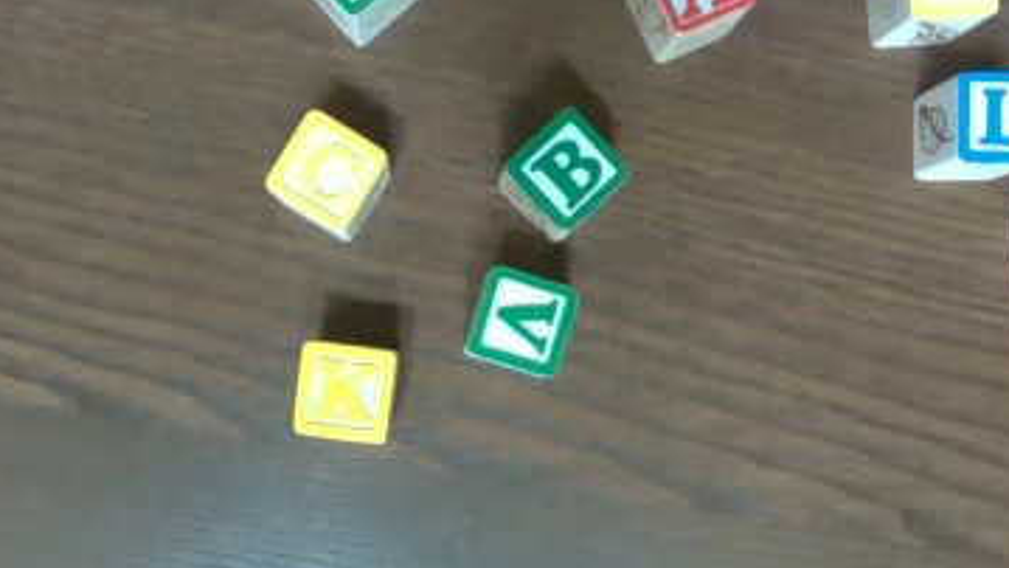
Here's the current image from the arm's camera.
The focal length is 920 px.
Width-wise, the yellow-topped cube near (330, 175) comes in at 3 cm.
